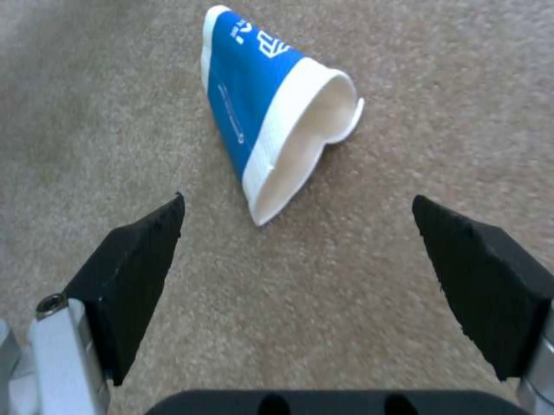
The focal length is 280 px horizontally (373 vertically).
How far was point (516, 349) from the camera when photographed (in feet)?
0.239

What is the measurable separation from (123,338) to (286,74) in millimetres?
130

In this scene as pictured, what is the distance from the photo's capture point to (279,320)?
175 millimetres

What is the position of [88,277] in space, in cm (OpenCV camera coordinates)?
(-5.1, 1.5, 7.6)

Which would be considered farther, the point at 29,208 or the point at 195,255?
the point at 29,208

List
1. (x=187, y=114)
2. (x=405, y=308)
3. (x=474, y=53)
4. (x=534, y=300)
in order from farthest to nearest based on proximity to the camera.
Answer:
(x=187, y=114)
(x=474, y=53)
(x=405, y=308)
(x=534, y=300)

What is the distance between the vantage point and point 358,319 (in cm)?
16.3

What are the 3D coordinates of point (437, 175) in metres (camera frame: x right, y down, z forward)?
(0.104, -0.015, 0.181)

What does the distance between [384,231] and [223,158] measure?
0.138 meters

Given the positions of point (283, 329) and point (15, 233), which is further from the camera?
point (15, 233)

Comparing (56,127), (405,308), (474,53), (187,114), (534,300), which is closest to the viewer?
(534,300)

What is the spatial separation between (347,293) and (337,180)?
0.061 meters

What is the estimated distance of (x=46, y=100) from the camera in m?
0.372

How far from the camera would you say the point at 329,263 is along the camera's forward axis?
0.180 m

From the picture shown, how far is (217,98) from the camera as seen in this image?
0.709ft

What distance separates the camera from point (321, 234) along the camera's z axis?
188mm

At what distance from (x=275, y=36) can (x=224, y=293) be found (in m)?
0.198

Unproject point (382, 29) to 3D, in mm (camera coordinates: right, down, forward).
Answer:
(92, -115, 242)

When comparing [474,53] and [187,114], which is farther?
[187,114]

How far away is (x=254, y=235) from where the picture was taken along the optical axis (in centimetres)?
20.3

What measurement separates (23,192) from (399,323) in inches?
15.19

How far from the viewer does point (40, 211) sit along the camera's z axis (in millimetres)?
287
